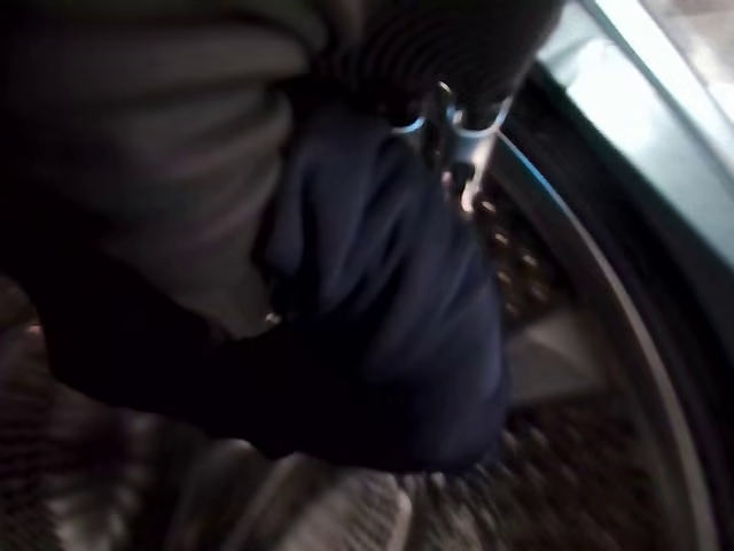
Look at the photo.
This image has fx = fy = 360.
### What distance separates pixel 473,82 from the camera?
8.0 cm

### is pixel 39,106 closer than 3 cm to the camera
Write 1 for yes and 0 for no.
0

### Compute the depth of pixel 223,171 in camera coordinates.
6.7 cm

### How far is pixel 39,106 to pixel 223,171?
3.0 cm

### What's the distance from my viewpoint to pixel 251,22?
6.1 cm

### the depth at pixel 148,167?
6.9 cm

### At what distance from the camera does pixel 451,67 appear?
7.4 cm

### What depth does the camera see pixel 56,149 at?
6.7 cm

